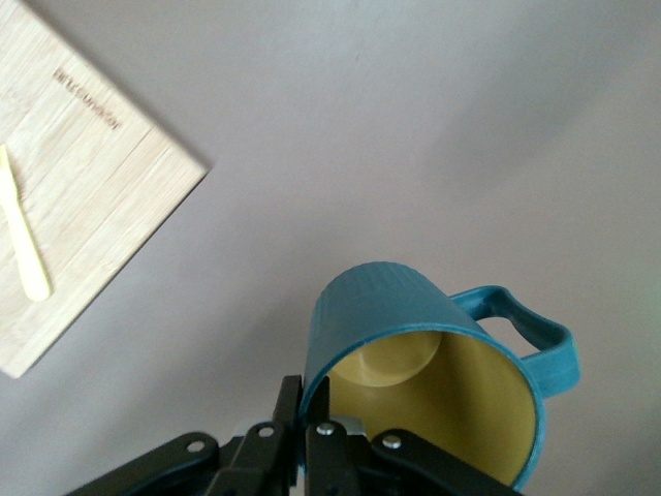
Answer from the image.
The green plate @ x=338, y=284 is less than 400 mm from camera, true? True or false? This photo doesn't show any green plate.
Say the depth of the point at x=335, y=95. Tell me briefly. The camera sees the point at x=335, y=95 at a depth of 394 mm.
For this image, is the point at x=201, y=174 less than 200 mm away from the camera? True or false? False
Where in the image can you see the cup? x=423, y=362
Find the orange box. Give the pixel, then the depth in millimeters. I don't see the orange box anywhere in the frame.
